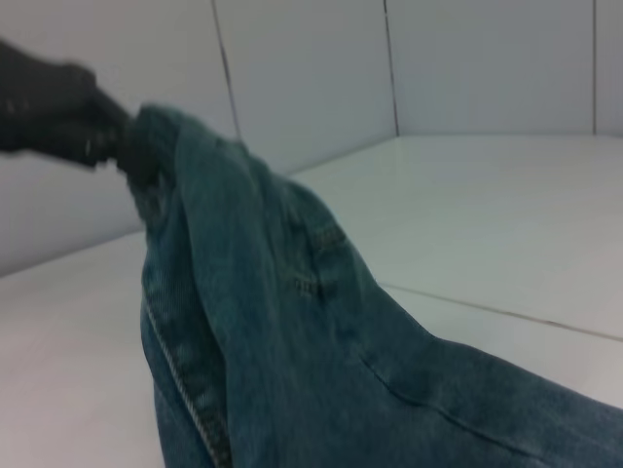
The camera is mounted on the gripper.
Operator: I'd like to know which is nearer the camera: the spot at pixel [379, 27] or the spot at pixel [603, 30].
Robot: the spot at pixel [603, 30]
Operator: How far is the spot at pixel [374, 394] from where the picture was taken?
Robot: 328 millimeters
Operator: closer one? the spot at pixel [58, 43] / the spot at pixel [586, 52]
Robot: the spot at pixel [58, 43]
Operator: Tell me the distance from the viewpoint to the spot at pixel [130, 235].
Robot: 806 millimeters
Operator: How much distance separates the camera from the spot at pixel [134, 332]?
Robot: 499 millimeters
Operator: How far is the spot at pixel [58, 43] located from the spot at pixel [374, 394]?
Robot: 606 millimeters
